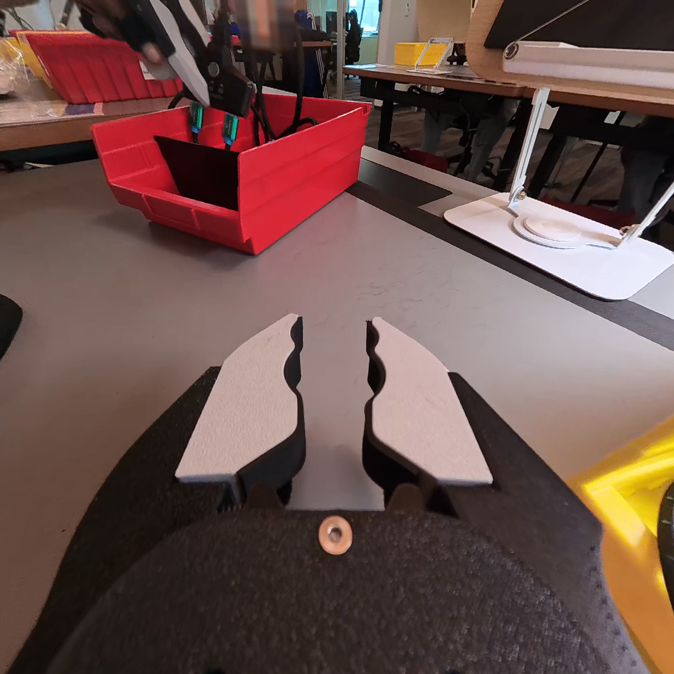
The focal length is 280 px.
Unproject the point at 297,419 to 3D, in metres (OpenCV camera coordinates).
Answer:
(-0.010, 0.022, 0.075)

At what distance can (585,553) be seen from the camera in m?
0.052

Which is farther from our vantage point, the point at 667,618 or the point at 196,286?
the point at 196,286

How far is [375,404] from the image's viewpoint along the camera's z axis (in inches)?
3.17

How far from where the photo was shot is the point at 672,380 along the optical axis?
21.0 centimetres

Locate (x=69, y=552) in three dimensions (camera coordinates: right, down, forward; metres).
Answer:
(-0.048, 0.038, 0.050)

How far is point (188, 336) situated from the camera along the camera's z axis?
237mm

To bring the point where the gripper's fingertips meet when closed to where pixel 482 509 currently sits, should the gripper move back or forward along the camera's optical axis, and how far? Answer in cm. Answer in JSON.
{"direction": "back", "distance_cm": 8.7}

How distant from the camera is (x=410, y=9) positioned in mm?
3819

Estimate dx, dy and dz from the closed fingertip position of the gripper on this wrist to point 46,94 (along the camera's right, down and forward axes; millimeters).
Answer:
(-713, -588, 550)

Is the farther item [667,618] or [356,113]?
[356,113]

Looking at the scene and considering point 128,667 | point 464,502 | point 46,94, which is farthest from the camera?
point 46,94

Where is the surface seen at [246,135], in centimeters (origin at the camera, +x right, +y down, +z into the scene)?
(-15.1, -33.9, 47.5)

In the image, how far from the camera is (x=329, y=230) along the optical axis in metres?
0.365

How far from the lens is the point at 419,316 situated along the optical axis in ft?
0.843

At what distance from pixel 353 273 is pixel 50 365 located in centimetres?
26.5

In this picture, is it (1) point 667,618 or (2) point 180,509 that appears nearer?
(2) point 180,509

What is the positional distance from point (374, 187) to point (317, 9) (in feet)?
21.021

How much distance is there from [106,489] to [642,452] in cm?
15.8

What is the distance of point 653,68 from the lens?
20.8 centimetres

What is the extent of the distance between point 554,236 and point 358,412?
33.0 centimetres

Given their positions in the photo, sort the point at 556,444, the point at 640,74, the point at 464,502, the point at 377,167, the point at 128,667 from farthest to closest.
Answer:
the point at 377,167
the point at 640,74
the point at 556,444
the point at 464,502
the point at 128,667

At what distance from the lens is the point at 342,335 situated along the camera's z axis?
0.787 feet

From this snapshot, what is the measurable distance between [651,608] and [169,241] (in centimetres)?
44.8

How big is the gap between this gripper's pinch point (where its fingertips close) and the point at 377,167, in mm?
500

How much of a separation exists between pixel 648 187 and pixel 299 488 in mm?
2135

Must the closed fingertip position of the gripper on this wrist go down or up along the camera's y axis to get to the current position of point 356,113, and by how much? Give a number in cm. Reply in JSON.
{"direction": "up", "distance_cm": 28.4}
